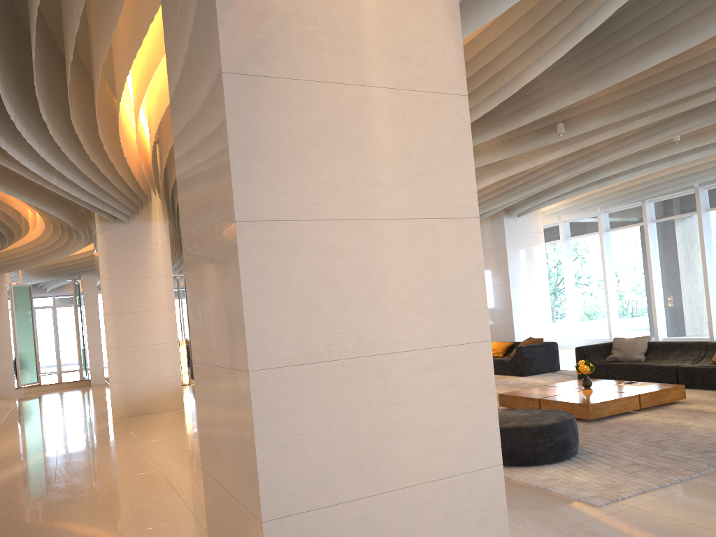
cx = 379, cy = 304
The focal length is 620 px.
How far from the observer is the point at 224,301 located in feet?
9.35

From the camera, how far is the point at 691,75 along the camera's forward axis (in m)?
6.55

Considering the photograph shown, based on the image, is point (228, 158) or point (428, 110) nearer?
point (228, 158)

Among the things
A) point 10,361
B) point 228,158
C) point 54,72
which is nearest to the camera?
point 228,158

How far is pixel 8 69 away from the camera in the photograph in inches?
231

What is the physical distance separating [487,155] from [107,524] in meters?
6.75

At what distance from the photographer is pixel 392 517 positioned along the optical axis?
9.28ft

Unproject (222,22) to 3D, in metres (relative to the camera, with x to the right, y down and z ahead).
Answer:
(-0.66, -1.18, 2.60)

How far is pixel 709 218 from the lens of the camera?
13.4m

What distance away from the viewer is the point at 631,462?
203 inches

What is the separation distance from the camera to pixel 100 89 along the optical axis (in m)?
7.90

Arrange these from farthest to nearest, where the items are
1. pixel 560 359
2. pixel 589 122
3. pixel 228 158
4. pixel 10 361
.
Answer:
pixel 10 361 → pixel 560 359 → pixel 589 122 → pixel 228 158

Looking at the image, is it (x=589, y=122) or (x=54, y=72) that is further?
(x=589, y=122)

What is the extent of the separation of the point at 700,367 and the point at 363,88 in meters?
7.27

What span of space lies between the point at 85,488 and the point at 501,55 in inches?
229

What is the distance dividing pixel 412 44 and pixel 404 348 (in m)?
1.48

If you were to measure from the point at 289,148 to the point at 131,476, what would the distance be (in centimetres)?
494

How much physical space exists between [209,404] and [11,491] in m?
4.25

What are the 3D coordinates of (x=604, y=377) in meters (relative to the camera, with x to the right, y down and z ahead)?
(3.55, 1.16, 9.79)

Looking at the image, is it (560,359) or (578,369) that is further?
(560,359)

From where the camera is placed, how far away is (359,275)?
9.24 ft

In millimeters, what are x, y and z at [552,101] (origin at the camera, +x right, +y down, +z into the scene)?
(1902, -2233, 6835)

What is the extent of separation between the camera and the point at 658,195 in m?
14.2
